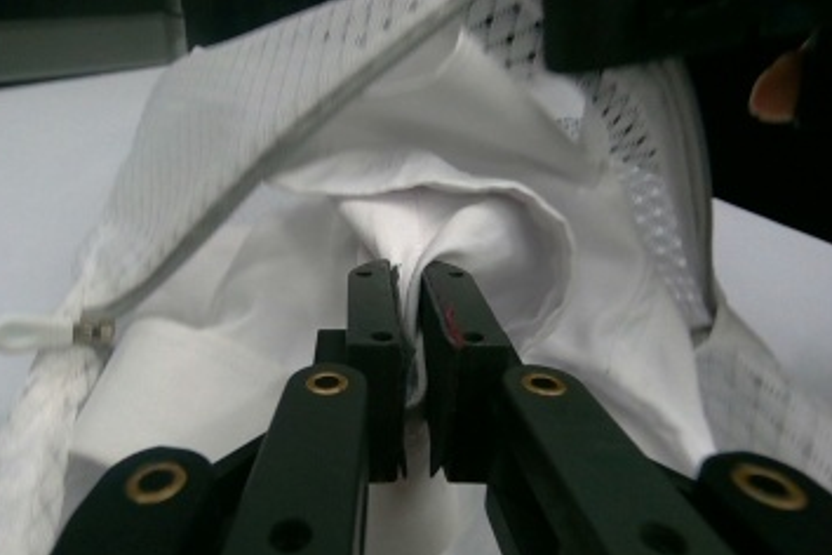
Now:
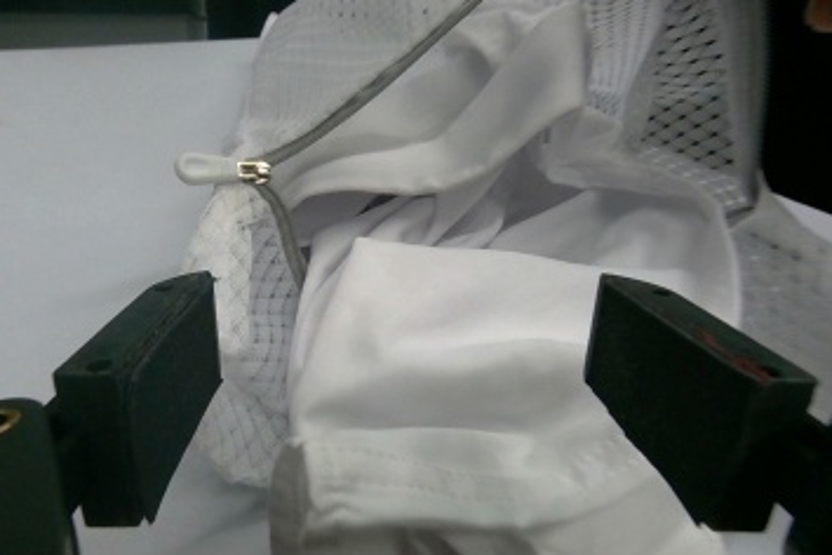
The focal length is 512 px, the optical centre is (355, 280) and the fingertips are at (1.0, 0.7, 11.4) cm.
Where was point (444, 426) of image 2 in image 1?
out of view
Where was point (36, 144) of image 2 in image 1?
out of view
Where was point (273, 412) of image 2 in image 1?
out of view
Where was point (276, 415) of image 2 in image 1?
out of view
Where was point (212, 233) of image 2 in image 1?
[28, 424]
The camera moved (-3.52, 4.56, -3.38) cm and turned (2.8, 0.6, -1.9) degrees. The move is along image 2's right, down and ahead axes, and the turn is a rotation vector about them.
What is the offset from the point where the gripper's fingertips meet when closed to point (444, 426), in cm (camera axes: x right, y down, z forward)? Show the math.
Match in image 1: out of view, so can't triangulate
Depth: about 12.4 cm
Right of the camera = (x - centre x) * depth / focal length = (444 - 355) * 12.4 / 512 = 2.2 cm
Down from the camera = (y - centre y) * depth / focal length = (426 - 280) * 12.4 / 512 = 3.5 cm
Offset = (right, down, depth) - fingertips = (2.2, 3.5, 12.4) - (1.0, 0.7, 11.4) = (1.2, 2.8, 1.0) cm
Between the fingers? no
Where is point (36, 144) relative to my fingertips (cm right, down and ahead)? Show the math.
Match in image 1: out of view, so can't triangulate
Depth: about 27.0 cm
Right of the camera: about -17.0 cm
Down from the camera: about -7.2 cm
Offset = (right, down, depth) - fingertips = (-17.0, -7.2, 27.0) - (1.0, 0.7, 11.4) = (-18.0, -7.9, 15.6) cm
Between the fingers? no
